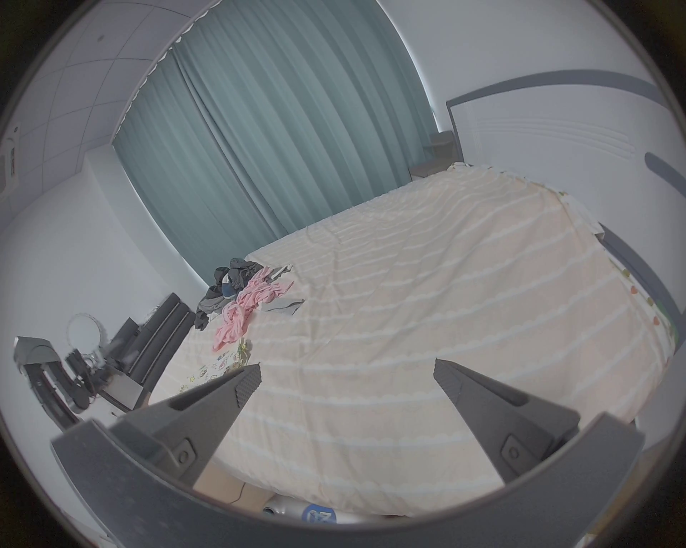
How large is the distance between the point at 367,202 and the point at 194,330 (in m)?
1.457

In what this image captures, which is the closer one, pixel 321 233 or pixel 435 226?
pixel 435 226

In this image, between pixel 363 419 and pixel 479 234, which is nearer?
pixel 363 419

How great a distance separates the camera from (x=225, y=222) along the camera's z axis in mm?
1773

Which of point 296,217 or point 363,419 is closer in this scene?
point 363,419

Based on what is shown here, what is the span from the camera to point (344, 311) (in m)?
0.526

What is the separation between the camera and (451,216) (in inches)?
22.26

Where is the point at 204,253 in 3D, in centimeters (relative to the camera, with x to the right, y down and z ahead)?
(-180.7, -26.7, 207.1)

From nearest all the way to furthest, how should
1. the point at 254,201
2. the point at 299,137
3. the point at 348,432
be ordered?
1. the point at 348,432
2. the point at 299,137
3. the point at 254,201

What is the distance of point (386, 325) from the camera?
0.425 metres

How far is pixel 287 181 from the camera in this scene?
1.501m

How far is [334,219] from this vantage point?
1272 millimetres

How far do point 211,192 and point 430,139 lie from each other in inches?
84.39

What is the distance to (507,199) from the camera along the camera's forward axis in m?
0.409

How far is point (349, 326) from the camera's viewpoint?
0.473 meters

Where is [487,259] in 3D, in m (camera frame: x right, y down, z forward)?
(0.348, -0.034, 0.376)

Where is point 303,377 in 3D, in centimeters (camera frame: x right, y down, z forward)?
(-9.5, 25.0, 40.6)

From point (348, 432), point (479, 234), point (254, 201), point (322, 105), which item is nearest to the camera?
point (348, 432)

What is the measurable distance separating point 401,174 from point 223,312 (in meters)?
1.640

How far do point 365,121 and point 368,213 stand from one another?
83.0 centimetres

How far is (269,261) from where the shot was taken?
1202 millimetres

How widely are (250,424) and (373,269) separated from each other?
575 millimetres

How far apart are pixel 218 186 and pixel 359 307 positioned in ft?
6.231
